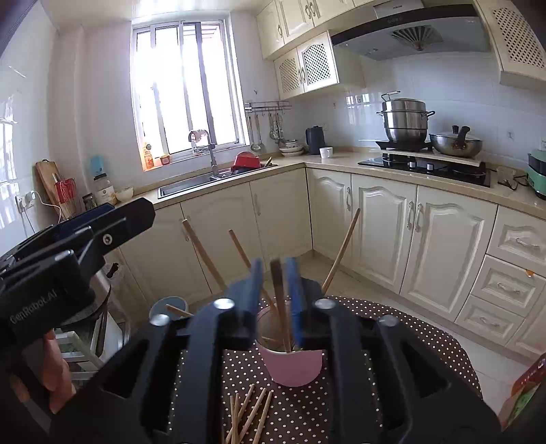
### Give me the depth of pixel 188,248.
Approx. 111.8 centimetres

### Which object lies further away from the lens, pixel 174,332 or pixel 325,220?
Pixel 325,220

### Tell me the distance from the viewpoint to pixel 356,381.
Approx. 3.9 centimetres

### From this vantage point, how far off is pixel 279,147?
Approx. 187.3 centimetres

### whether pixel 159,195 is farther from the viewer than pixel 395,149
Yep

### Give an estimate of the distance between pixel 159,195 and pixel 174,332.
Approx. 126.5 centimetres

